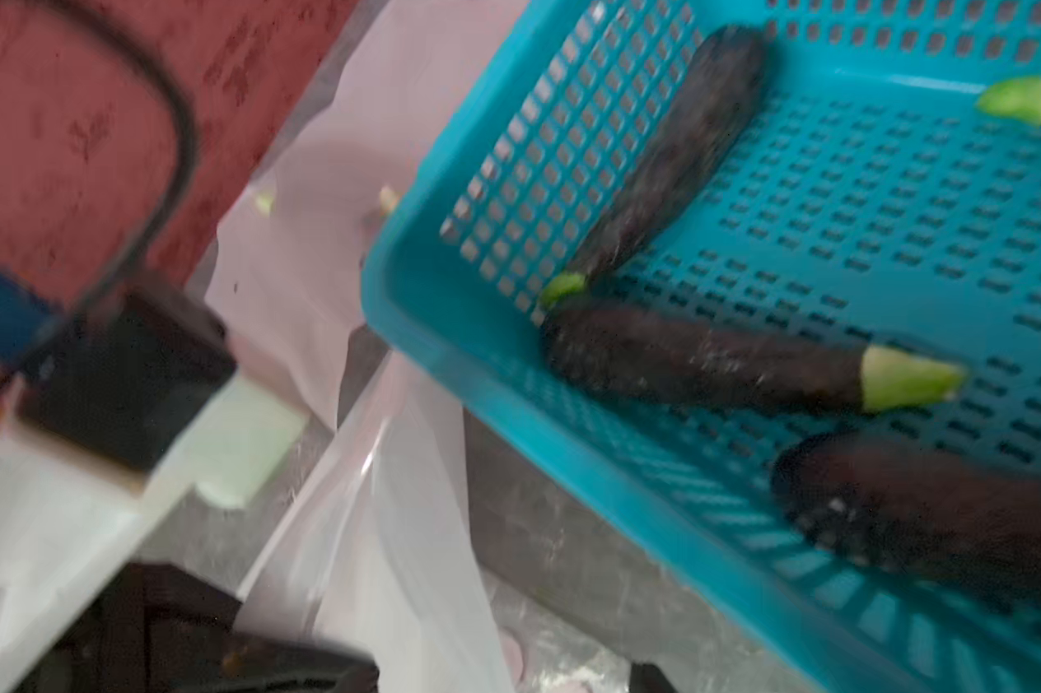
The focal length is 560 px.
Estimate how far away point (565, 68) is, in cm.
24.8
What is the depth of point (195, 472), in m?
0.118
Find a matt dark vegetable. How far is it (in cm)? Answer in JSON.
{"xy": [893, 504], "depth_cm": 17.8}
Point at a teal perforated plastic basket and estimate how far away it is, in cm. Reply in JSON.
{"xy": [888, 216], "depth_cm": 23.8}
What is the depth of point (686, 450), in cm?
24.7
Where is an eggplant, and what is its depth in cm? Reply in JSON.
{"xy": [718, 99], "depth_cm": 25.6}
